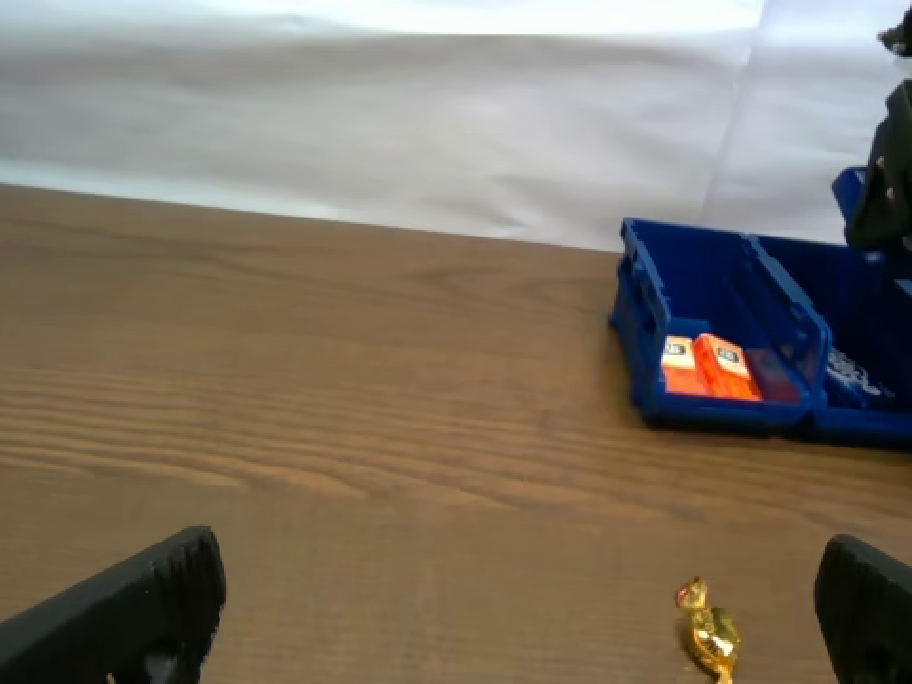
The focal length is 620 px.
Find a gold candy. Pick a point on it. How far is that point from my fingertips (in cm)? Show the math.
Where the fingertips would meet: pixel (510, 570), depth: about 9.7 cm
Gold candy: pixel (713, 643), depth: about 26.2 cm
Forward = object depth - fingertip depth = 26.2 - 9.7 = 16.5 cm
Right of the fingertips: about 8.7 cm
Down from the fingertips: about 9.3 cm
Distance = sqrt(forward^2 + right^2 + down^2) = sqrt(16.5^2 + 8.7^2 + 9.3^2) = 20.8 cm
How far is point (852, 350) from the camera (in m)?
0.474
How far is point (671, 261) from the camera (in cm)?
48.9
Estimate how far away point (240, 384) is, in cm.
37.5
